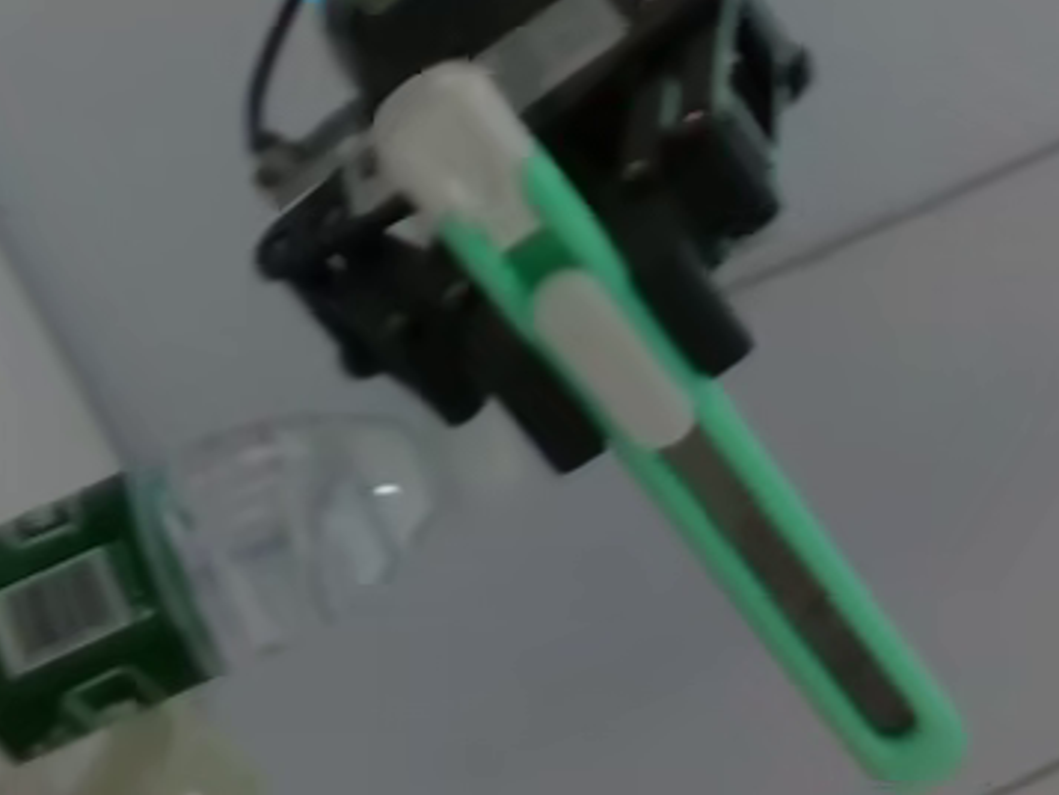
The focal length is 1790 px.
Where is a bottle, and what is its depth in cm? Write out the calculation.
Pixel: (117, 597)
Endpoints: (93, 487), (185, 689)
Apparent size = √((185 − 93)² + (689 − 487)²) = 222 px
Real size ≈ 5.7 cm
Depth = focal length × real size ÷ apparent size = 1790 × 5.7 ÷ 222 = 46.0 cm
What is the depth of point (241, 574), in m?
0.46
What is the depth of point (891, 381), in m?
0.94
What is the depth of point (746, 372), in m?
0.98
